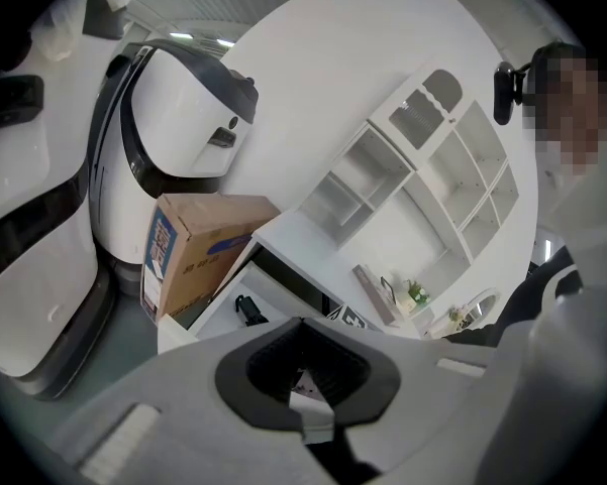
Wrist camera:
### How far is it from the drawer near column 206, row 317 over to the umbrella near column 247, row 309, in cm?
11.1 centimetres

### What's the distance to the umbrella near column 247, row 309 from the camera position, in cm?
33.1 centimetres

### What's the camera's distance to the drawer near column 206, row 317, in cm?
23.3 centimetres

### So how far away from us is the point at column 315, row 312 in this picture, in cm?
47.1 centimetres

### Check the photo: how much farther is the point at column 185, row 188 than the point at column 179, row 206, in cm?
19.0 centimetres

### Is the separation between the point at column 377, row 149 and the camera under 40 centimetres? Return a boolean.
false

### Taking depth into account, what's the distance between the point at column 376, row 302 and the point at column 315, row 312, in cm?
23.2 centimetres

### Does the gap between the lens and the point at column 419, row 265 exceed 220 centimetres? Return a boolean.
false

